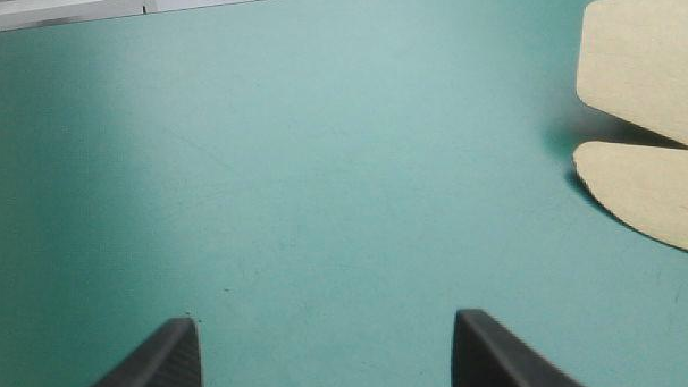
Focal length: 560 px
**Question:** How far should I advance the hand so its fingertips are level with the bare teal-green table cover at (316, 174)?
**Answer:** The bare teal-green table cover at (316, 174) is 33.3 centimeters ahead.

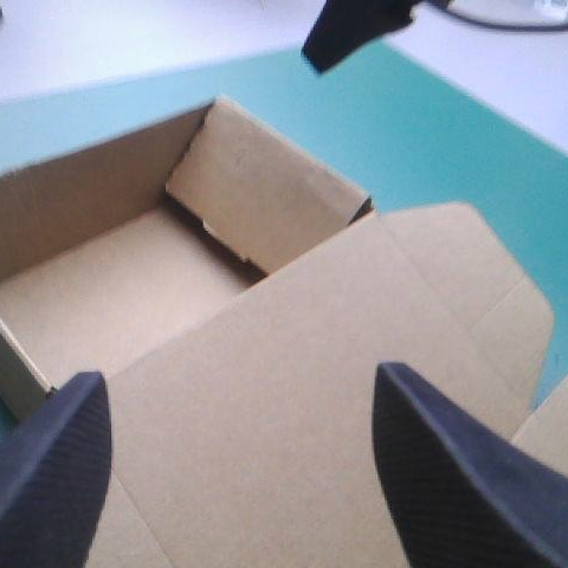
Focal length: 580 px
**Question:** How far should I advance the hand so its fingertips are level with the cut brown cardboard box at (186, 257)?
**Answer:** The cut brown cardboard box at (186, 257) is 39.3 centimeters ahead.

